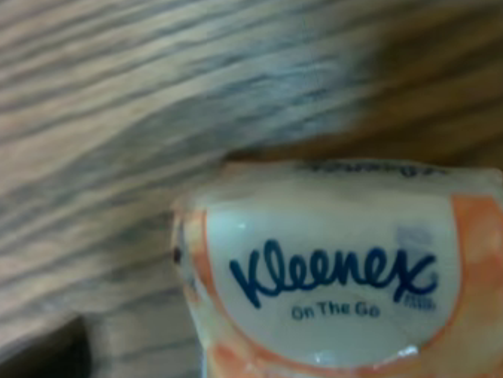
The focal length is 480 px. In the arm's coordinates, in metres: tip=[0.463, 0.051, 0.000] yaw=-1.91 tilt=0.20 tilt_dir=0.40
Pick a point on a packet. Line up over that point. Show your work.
Packet: at (350, 259)
Where the gripper would land: (296, 340)
Offset right in the image: about 0.010 m
Offset up in the image: about 0.027 m
Image right, in the arm's axes = (cos(yaw), sin(yaw)) = (cos(-1.91), sin(-1.91)) = (-0.333, -0.943)
Image up, in the arm's axes = (-sin(yaw), cos(yaw)) = (0.943, -0.333)
Move = offset right * image right + offset up * image up = 0.010 * (-0.333, -0.943) + 0.027 * (0.943, -0.333) = (0.022, -0.018) m
Goal = tip + move = (0.463, 0.051) + (0.022, -0.018) = (0.485, 0.033) m
Distance to move = sqrt(0.022^2 + (-0.018)^2) = 0.028 m
Already lined up (within 0.02 m)? 0.028 >= 0.02, so no
